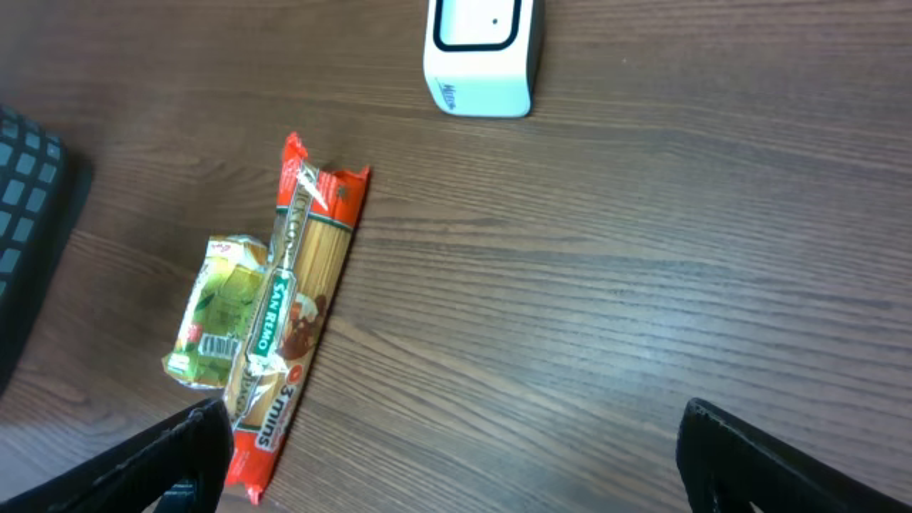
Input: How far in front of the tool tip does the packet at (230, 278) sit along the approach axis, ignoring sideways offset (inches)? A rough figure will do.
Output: 11
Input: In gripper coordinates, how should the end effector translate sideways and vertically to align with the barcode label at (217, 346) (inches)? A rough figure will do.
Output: 8 to the left / 7 down
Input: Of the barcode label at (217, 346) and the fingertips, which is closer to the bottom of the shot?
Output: the fingertips
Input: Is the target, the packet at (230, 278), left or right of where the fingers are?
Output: left
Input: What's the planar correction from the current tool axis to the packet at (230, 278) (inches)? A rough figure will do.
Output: 8 to the left / 5 down
